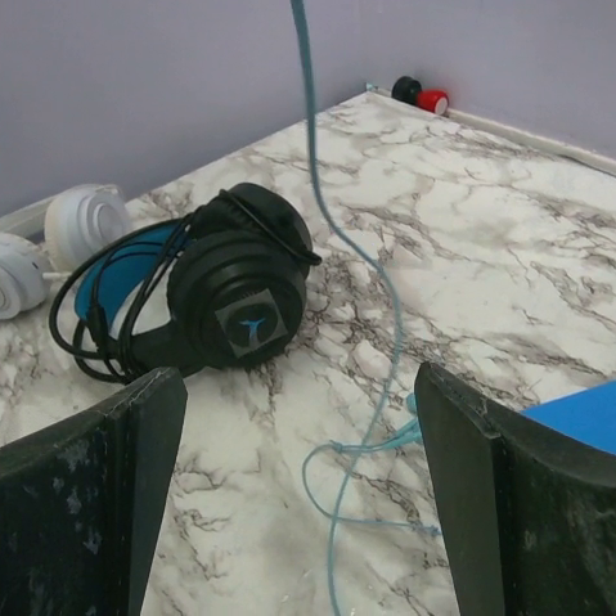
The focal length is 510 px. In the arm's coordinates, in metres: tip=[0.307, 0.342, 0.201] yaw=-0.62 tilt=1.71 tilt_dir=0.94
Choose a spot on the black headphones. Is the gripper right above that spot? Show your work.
Black headphones: pixel (239, 255)
Where the gripper would land: (344, 598)
Error right in the image ≈ -0.054 m
Error up in the image ≈ 0.177 m
Image right, in the arm's axes = (cos(yaw), sin(yaw)) = (cos(-0.62), sin(-0.62)) = (0.814, -0.581)
Image up, in the arm's axes = (-sin(yaw), cos(yaw)) = (0.581, 0.814)
Move = error right * image right + error up * image up = -0.054 * (0.814, -0.581) + 0.177 * (0.581, 0.814) = (0.059, 0.175) m
New position = tip + move = (0.307, 0.342) + (0.059, 0.175) = (0.366, 0.517) m
Distance to move = sqrt(0.059^2 + 0.175^2) = 0.185 m
Lined up (within 0.02 m)? 0.185 >= 0.02, so no
